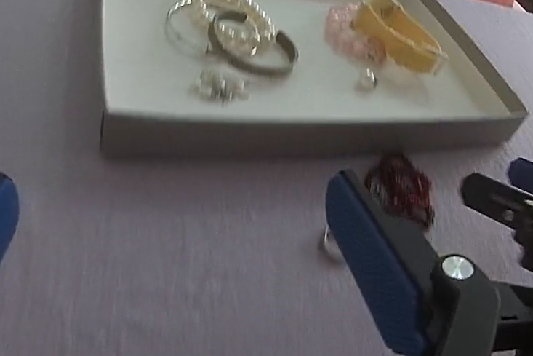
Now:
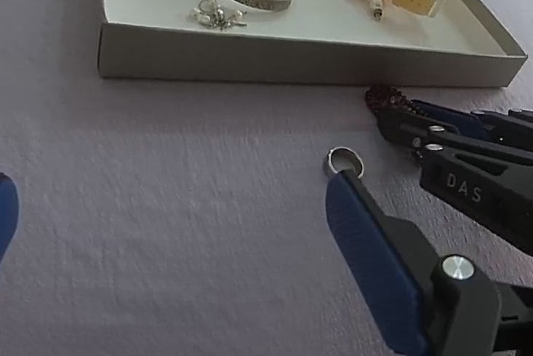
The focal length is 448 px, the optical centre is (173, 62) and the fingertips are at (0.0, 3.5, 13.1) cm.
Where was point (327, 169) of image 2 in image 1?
[323, 248]
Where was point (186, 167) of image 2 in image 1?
[184, 249]
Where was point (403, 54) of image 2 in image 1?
[406, 126]
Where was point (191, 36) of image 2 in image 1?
[192, 122]
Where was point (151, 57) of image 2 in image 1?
[152, 141]
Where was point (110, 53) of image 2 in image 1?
[111, 138]
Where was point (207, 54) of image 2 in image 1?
[208, 135]
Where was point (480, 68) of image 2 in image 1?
[482, 130]
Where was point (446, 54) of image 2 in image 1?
[448, 122]
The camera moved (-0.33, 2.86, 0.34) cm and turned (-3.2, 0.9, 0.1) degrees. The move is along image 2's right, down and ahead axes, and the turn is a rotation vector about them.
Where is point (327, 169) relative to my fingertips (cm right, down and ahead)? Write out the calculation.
In image 1: (323, 248)
Lens distortion: too large to triangulate
Estimated depth: about 20.5 cm
Right of the camera: about 7.5 cm
Down from the camera: about 5.2 cm
Offset = (right, down, depth) - fingertips = (7.5, 5.2, 20.5) - (0.0, 3.5, 13.1) = (7.5, 1.7, 7.4) cm
Between the fingers? no
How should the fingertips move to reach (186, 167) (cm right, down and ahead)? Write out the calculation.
In image 1: (184, 249)
Lens distortion: too large to triangulate
Estimated depth: about 19.6 cm
Right of the camera = (x - centre x) * depth / focal length = (186 - 173) * 19.6 / 448 = 0.6 cm
Down from the camera = (y - centre y) * depth / focal length = (167 - 62) * 19.6 / 448 = 4.6 cm
Offset = (right, down, depth) - fingertips = (0.6, 4.6, 19.6) - (0.0, 3.5, 13.1) = (0.6, 1.1, 6.5) cm
Between the fingers? no
